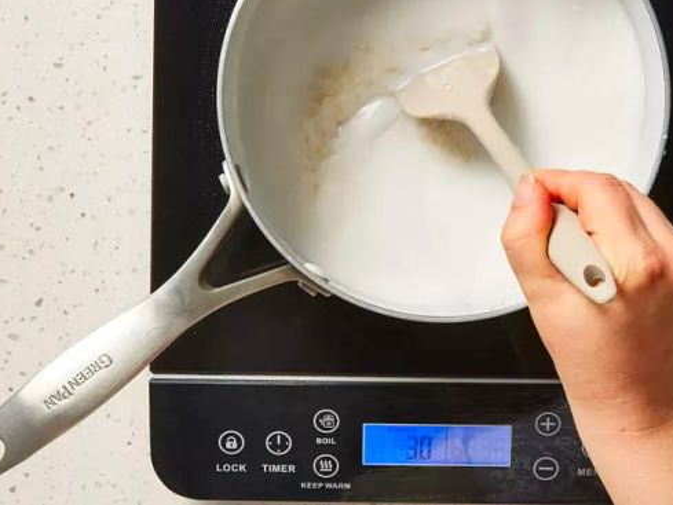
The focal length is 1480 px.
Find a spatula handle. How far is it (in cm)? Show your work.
Location: (566, 220)
Endpoints: (474, 110), (610, 300)
Size in pixels = sqrt((610 - 474)^2 + (300 - 110)^2) = 234 px
True size: about 9.7 cm
Distance = focal length * true size / size in pixels = 1480 * 9.7 / 234 = 61.4 cm
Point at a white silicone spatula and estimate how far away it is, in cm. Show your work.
Location: (475, 113)
Endpoints: (436, 66), (613, 297)
Size in pixels = sqrt((613 - 436)^2 + (297 - 66)^2) = 291 px
True size: about 14.2 cm
Distance = focal length * true size / size in pixels = 1480 * 14.2 / 291 = 72.2 cm
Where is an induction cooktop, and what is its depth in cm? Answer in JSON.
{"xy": [348, 357], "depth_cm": 74.3}
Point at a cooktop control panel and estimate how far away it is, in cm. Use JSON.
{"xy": [377, 441], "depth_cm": 74.3}
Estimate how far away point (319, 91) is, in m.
0.750
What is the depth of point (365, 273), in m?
0.732
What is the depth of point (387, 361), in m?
0.743
